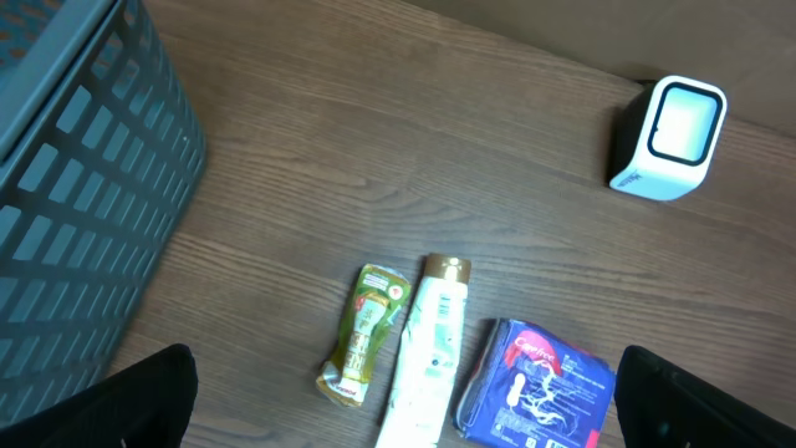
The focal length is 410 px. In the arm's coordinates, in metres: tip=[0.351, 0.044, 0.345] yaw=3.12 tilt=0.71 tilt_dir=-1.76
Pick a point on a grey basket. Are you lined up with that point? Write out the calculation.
Grey basket: at (103, 137)
Where the gripper would land if lowered vertically: (354, 334)
Error right in the image ≈ -0.167 m
Error up in the image ≈ 0.122 m
Image right, in the arm's axes = (cos(yaw), sin(yaw)) = (cos(3.12), sin(3.12)) = (-1.000, 0.022)
Image up, in the arm's axes = (-sin(yaw), cos(yaw)) = (-0.022, -1.000)
Move = error right × image right + error up × image up = -0.167 × (-1.000, 0.022) + 0.122 × (-0.022, -1.000) = (0.164, -0.126) m
New position = tip + move = (0.351, 0.044) + (0.164, -0.126) = (0.515, -0.082) m
Distance to move = √(0.164² + (-0.126)²) = 0.207 m
Lined up (within 0.02 m)? 0.207 ≥ 0.02, so no
